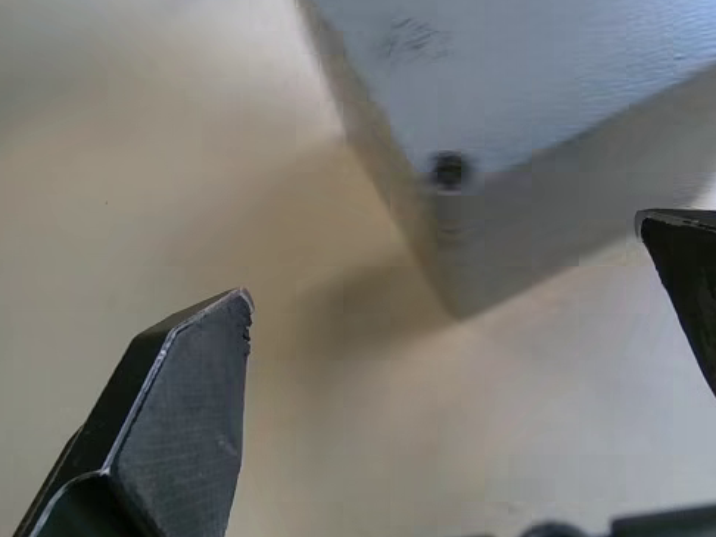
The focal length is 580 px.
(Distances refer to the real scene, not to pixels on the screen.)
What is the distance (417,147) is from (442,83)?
14 millimetres

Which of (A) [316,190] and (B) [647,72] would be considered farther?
(A) [316,190]

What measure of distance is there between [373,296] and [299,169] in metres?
0.05

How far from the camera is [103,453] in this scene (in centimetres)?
6.4

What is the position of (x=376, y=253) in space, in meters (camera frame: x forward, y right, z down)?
(0.151, 0.005, -0.004)

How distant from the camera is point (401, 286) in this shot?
0.15m

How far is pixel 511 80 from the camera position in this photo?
0.10 metres

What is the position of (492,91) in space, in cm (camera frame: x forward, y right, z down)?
(9.6, 2.3, -3.0)

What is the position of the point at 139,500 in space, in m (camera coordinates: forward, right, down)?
(0.066, -0.024, 0.026)

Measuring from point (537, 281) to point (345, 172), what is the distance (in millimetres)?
62

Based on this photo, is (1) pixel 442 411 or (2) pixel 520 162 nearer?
(2) pixel 520 162

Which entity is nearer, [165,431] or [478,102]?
[165,431]

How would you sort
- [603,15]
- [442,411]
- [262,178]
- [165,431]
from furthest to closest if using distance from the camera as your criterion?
[262,178] → [442,411] → [603,15] → [165,431]

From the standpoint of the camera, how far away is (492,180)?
90 mm

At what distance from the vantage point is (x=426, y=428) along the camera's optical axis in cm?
12.8

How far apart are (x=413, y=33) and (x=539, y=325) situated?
0.07 meters

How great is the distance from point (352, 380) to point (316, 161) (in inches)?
2.60

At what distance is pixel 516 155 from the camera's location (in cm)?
9.0

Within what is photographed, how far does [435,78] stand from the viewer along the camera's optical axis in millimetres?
101

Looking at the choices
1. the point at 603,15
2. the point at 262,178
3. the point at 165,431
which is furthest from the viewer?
the point at 262,178

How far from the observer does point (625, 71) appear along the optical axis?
0.303 ft

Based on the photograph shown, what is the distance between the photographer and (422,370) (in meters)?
0.14
